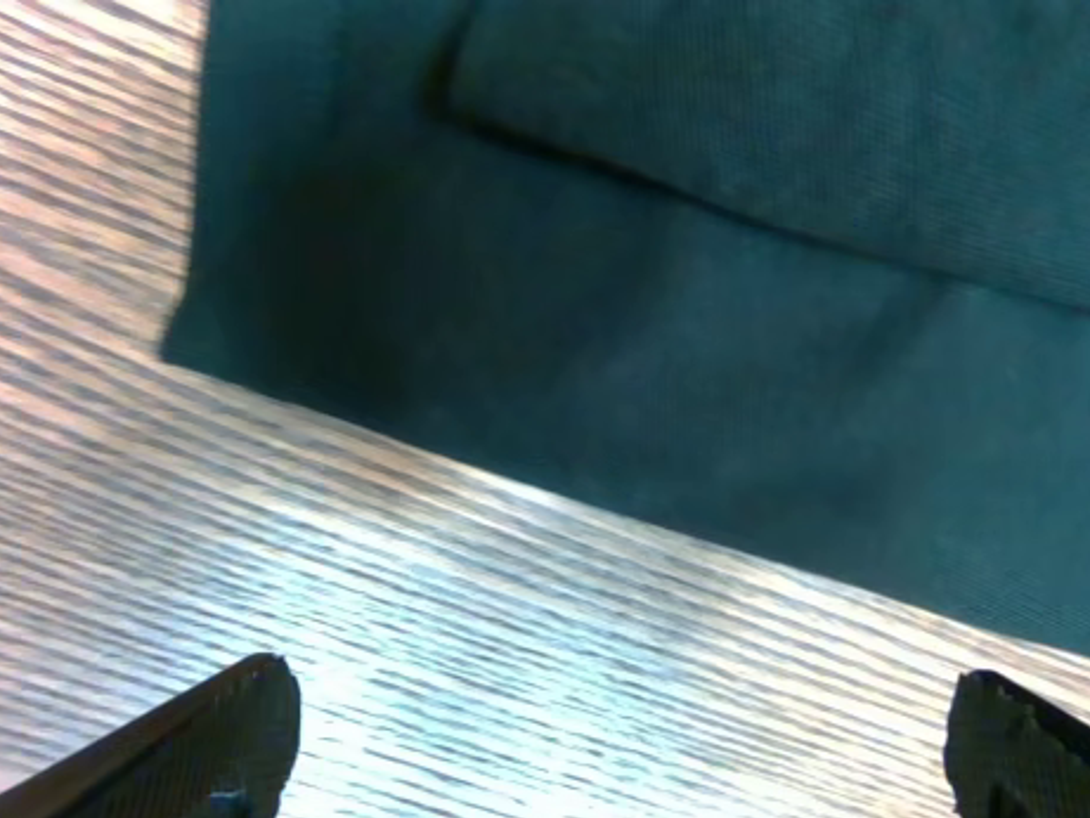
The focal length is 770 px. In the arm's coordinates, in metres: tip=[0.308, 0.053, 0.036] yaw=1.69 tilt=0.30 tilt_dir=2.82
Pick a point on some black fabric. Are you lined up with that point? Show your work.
Black fabric: at (871, 282)
Going straight down, the gripper lands at: (590, 564)
Offset right in the picture ≈ 0.050 m
Offset up in the picture ≈ 0.050 m
Picture right, in the arm's axes = (cos(yaw), sin(yaw)) = (cos(1.69), sin(1.69)) = (-0.119, 0.993)
Picture up, in the arm's axes = (-sin(yaw), cos(yaw)) = (-0.993, -0.119)
Move = offset right × picture right + offset up × picture up = 0.050 × (-0.119, 0.993) + 0.050 × (-0.993, -0.119) = (-0.056, 0.044) m
Goal = tip + move = (0.308, 0.053) + (-0.056, 0.044) = (0.252, 0.097) m
Distance to move = √((-0.056)² + 0.044²) = 0.071 m
Lined up (within 0.02 m)? 0.071 ≥ 0.02, so no
